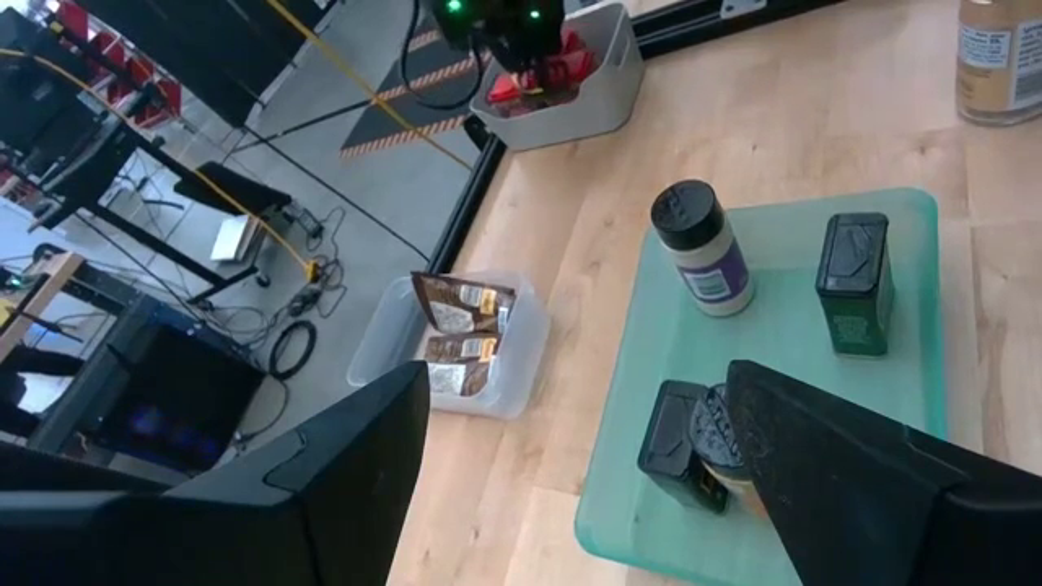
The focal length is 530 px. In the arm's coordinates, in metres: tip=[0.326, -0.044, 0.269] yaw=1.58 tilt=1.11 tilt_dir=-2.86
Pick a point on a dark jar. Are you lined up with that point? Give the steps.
Dark jar: pixel (697, 446)
Going straight down, the gripper lands: below the image
Gap right in the image ≈ -0.008 m
Gap up in the image ≈ 0.062 m
Image right, in the arm's axes = (cos(yaw), sin(yaw)) = (cos(1.58), sin(1.58)) = (-0.009, 1.000)
Image up, in the arm's axes = (-sin(yaw), cos(yaw)) = (-1.000, -0.009)
Move = gap right × image right + gap up × image up = -0.008 × (-0.009, 1.000) + 0.062 × (-1.000, -0.009) = (-0.062, -0.009) m
New position = tip + move = (0.326, -0.044) + (-0.062, -0.009) = (0.264, -0.053) m
Length of the move = √((-0.062)² + (-0.009)²) = 0.063 m
Lined up (within 0.02 m)? 0.063 ≥ 0.02, so no
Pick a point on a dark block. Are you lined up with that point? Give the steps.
Dark block: pixel (855, 280)
Going straight down, the gripper lands: below the image
Gap right in the image ≈ 0.096 m
Gap up in the image ≈ 0.140 m
Image right, in the arm's axes = (cos(yaw), sin(yaw)) = (cos(1.58), sin(1.58)) = (-0.009, 1.000)
Image up, in the arm's axes = (-sin(yaw), cos(yaw)) = (-1.000, -0.009)
Move = gap right × image right + gap up × image up = 0.096 × (-0.009, 1.000) + 0.140 × (-1.000, -0.009) = (-0.141, 0.095) m
New position = tip + move = (0.326, -0.044) + (-0.141, 0.095) = (0.185, 0.051) m
Length of the move = √((-0.141)² + 0.095²) = 0.170 m
Lined up (within 0.02 m)? 0.170 ≥ 0.02, so no
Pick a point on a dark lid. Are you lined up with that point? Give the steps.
Dark lid: pixel (700, 238)
Going straight down, the gripper lands: below the image
Gap right in the image ≈ 0.024 m
Gap up in the image ≈ 0.196 m
Image right, in the arm's axes = (cos(yaw), sin(yaw)) = (cos(1.58), sin(1.58)) = (-0.009, 1.000)
Image up, in the arm's axes = (-sin(yaw), cos(yaw)) = (-1.000, -0.009)
Move = gap right × image right + gap up × image up = 0.024 × (-0.009, 1.000) + 0.196 × (-1.000, -0.009) = (-0.196, 0.022) m
New position = tip + move = (0.326, -0.044) + (-0.196, 0.022) = (0.130, -0.022) m
Length of the move = √((-0.196)² + 0.022²) = 0.197 m
Lined up (within 0.02 m)? 0.197 ≥ 0.02, so no
